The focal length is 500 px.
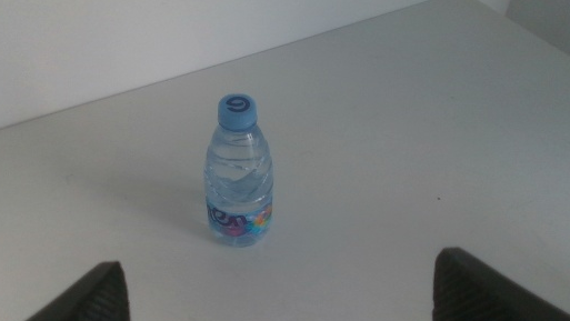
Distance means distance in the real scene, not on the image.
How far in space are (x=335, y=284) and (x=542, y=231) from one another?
229 mm

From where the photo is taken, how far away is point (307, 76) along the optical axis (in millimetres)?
708

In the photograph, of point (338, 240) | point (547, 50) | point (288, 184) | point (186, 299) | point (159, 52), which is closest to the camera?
point (186, 299)

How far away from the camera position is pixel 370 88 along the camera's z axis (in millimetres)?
692

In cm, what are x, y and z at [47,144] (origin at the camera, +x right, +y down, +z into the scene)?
(-28.4, -1.9, 59.6)

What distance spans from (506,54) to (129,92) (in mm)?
542

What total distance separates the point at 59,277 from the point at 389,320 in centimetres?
30.9

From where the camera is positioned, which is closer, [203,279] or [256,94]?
[203,279]

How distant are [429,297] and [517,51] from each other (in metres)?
0.46

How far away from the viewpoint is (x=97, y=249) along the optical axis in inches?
19.53

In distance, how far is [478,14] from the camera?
0.83m

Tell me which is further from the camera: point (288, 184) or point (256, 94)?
point (256, 94)

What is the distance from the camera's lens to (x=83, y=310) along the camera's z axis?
9.1cm

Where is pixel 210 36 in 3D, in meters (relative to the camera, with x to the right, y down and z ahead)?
(-0.101, -0.169, 0.680)

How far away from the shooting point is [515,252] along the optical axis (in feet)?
1.68

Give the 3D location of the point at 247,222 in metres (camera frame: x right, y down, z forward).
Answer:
(-0.035, 0.058, 0.466)

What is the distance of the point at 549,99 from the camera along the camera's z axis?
682 mm

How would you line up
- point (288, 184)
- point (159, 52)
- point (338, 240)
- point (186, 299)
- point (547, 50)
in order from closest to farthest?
point (186, 299) < point (338, 240) < point (288, 184) < point (159, 52) < point (547, 50)

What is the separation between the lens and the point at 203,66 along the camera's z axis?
2.320 feet

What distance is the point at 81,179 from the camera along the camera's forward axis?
560 millimetres

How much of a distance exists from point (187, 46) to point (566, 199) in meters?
0.49

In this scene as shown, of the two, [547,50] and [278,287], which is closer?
[278,287]

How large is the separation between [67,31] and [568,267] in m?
0.59
